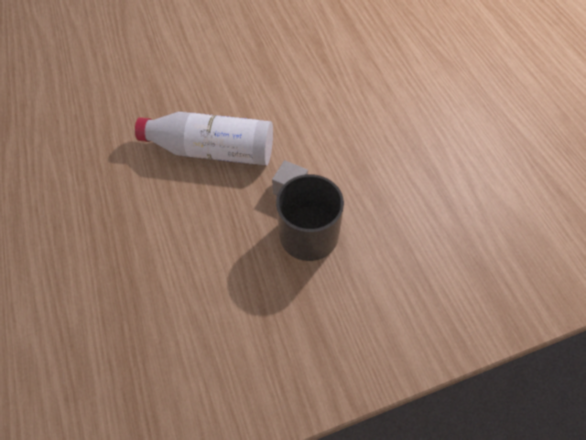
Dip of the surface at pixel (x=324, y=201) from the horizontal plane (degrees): 89
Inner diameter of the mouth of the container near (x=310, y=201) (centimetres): 6.5
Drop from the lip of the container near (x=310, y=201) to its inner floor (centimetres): 6.2
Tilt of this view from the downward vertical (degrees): 30
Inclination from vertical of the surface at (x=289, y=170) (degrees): 90
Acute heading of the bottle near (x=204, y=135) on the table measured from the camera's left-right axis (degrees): 9
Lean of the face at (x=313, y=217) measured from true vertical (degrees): 90
